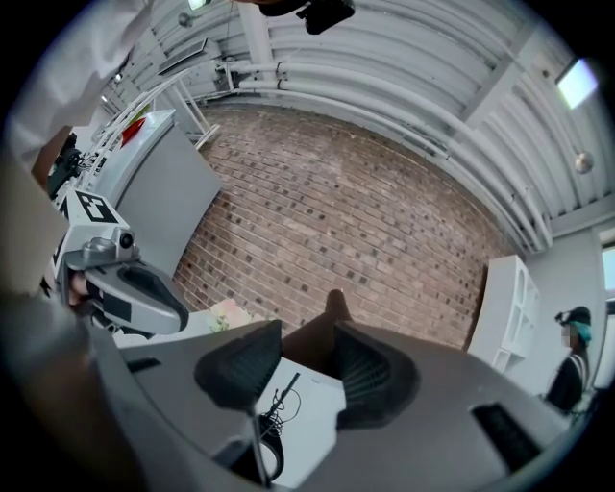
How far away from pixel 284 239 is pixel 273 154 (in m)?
0.680

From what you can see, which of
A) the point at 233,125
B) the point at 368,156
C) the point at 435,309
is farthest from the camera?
the point at 233,125

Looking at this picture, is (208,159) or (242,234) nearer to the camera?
(242,234)

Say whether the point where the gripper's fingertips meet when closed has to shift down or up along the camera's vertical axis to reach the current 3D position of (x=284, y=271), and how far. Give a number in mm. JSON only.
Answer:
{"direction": "down", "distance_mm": 90}

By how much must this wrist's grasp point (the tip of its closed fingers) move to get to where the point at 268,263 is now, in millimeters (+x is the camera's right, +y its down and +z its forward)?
(-214, 49, 695)

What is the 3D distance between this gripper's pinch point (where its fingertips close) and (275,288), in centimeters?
71.3

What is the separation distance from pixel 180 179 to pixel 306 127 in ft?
3.434

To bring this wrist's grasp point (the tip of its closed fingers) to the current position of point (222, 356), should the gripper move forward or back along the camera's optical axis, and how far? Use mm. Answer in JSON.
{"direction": "back", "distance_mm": 57}

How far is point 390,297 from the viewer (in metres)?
0.756

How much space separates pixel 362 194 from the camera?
89.1cm

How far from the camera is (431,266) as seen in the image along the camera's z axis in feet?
2.584

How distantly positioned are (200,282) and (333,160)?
3.999 feet

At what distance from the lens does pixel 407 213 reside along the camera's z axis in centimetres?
86.6

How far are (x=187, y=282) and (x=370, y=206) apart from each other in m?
1.289

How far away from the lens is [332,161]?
37.29 inches

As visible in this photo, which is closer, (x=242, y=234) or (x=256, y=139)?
(x=242, y=234)

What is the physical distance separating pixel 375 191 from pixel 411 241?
0.409 m

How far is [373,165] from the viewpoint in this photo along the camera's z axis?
94.6 cm

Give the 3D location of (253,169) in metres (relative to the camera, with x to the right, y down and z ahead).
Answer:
(-0.392, -0.549, 0.942)

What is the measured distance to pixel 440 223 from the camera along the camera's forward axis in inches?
33.55

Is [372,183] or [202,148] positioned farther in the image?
[202,148]

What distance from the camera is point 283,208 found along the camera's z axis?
0.870 meters

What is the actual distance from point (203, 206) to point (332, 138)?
1066mm

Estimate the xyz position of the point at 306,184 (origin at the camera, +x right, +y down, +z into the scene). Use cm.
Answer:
(-1.0, -39.5, 90.4)

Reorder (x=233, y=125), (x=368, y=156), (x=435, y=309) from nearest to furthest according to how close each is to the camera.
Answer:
(x=435, y=309) < (x=368, y=156) < (x=233, y=125)

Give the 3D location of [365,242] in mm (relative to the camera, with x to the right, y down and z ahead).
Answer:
(342, -18, 824)

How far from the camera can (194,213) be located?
73.2 centimetres
